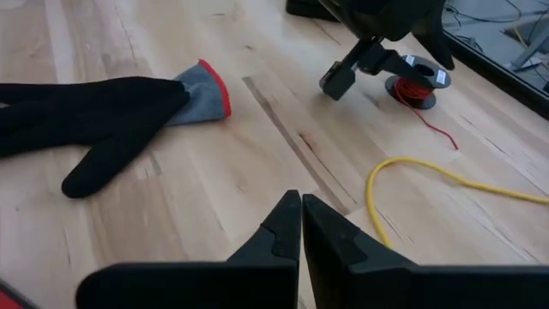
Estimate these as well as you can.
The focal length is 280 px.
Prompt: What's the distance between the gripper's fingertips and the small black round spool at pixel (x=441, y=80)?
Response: 12.1 in

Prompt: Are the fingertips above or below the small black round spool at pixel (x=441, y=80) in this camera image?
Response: below

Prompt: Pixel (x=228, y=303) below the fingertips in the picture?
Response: yes

